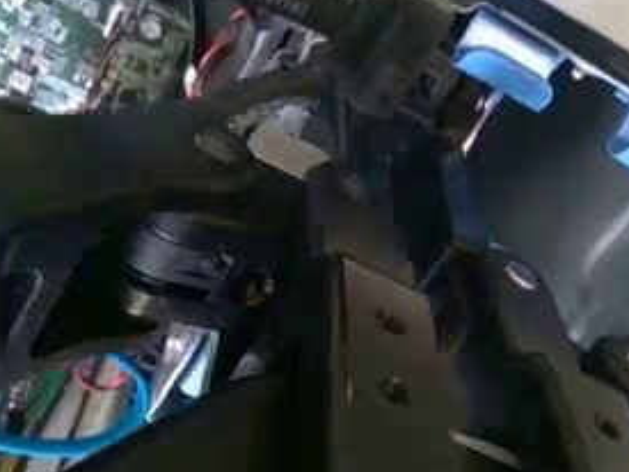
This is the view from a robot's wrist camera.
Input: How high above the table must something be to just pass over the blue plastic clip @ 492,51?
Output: It reaches 154 millimeters.
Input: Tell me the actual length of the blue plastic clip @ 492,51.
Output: My estimate is 16 millimeters.
